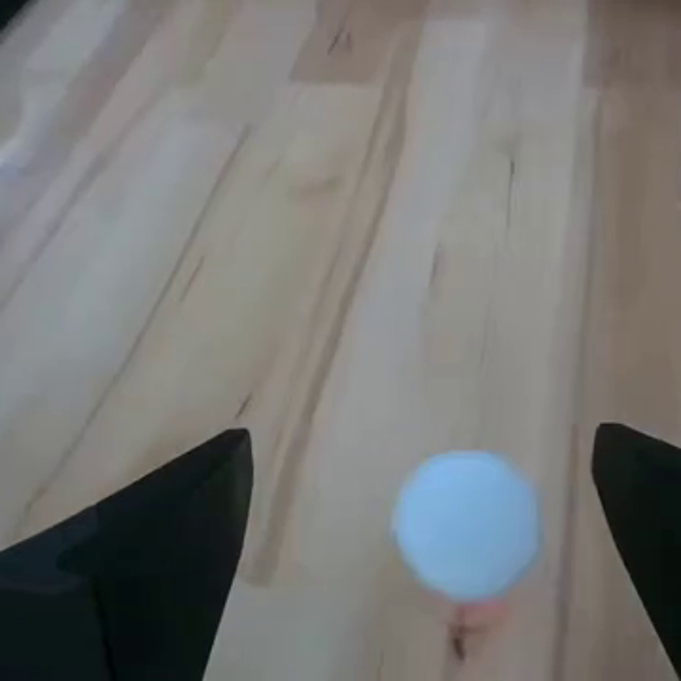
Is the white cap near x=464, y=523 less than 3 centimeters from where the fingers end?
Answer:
Yes
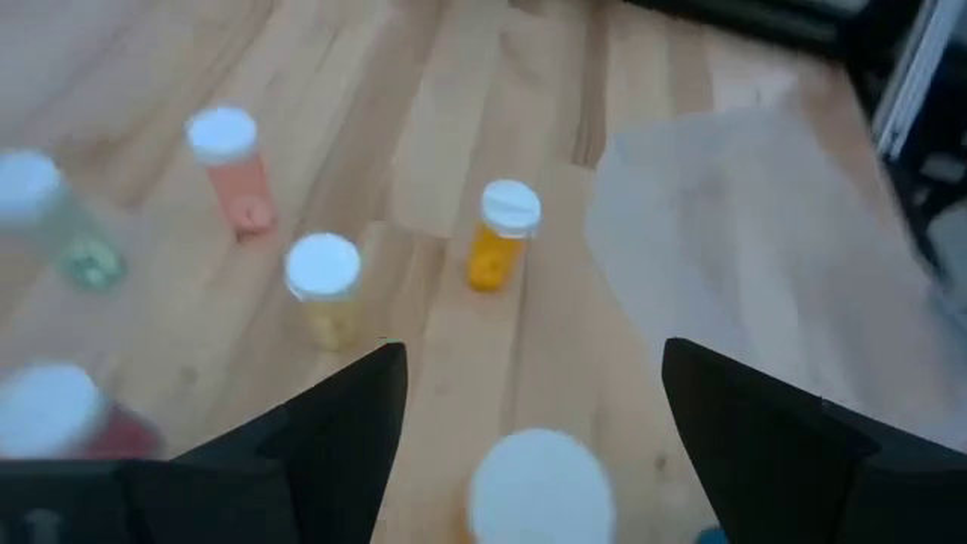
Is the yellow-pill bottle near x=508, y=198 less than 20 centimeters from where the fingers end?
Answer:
Yes
